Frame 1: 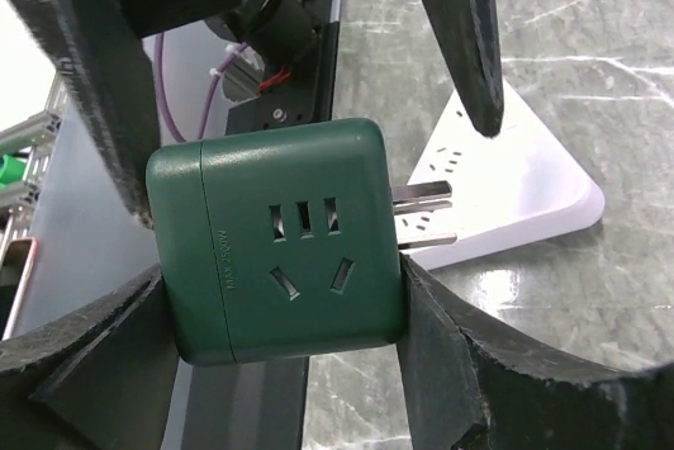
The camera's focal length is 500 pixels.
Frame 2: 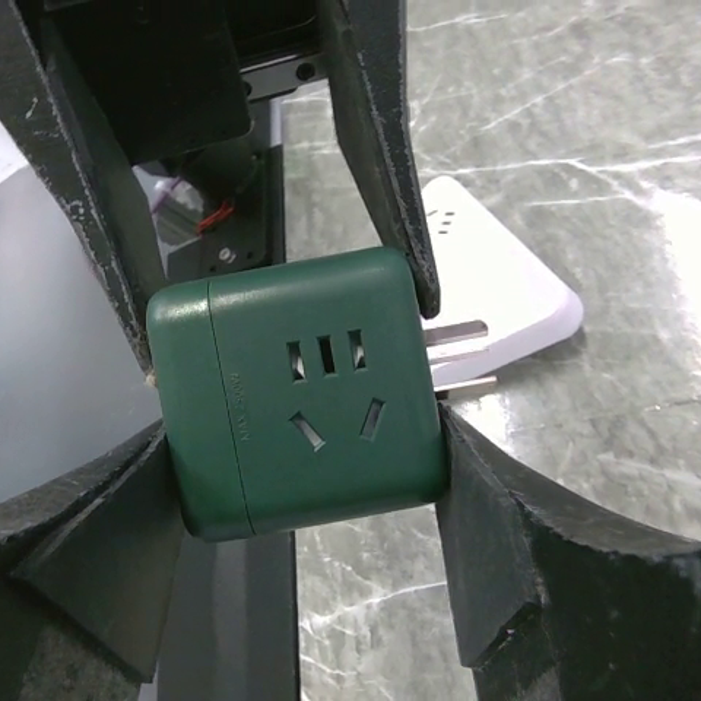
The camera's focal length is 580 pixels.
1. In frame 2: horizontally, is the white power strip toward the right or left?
Right
